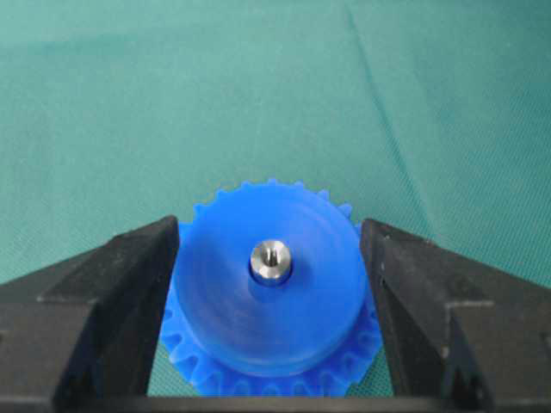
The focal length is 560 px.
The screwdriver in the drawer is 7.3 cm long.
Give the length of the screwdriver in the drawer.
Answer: The screwdriver in the drawer is 7.3 cm long.
Give the depth of the shaft at <270, 261> relative to the camera. In inches, please.
Answer: about 6.5 in
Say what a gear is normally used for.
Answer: It is used to pass turning motion from one part of a machine to another.
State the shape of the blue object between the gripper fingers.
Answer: Round with a toothed edge
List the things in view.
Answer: Gear, metal shaft, green cloth, gripper fingers
Can you estimate how far the gear at <271, 297> is from the shaft at <270, 261> in inches?
Answer: about 0.4 in
